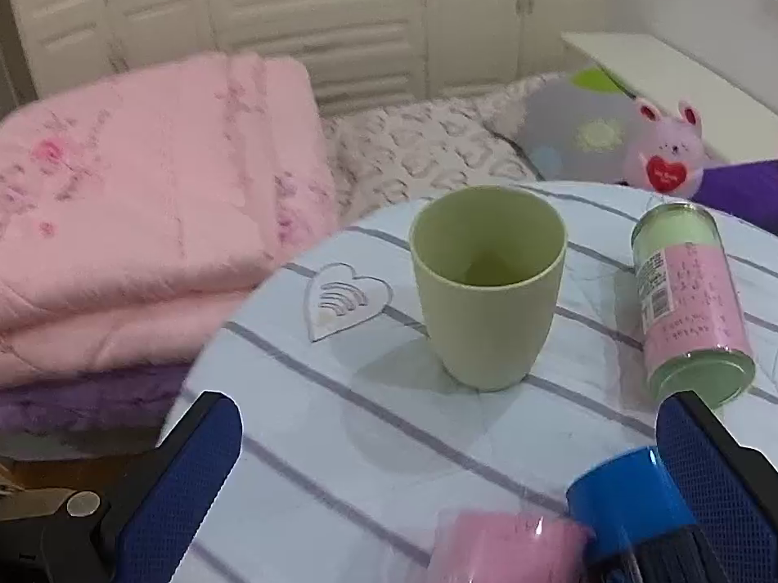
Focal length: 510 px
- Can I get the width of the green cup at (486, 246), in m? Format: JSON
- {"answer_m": 0.07}
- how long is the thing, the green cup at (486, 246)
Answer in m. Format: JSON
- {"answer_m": 0.11}
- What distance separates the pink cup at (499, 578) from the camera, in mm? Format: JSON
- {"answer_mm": 161}
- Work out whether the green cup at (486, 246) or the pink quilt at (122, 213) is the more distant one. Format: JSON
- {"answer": "pink quilt"}
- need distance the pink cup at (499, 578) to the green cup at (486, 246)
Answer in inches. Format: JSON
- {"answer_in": 7}
